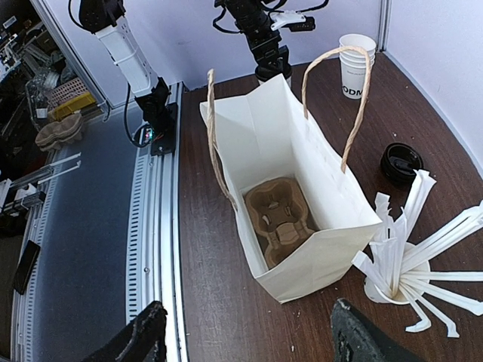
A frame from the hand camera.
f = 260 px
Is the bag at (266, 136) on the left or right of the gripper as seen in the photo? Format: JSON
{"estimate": "right"}
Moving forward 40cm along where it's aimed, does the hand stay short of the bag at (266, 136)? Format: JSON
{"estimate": false}
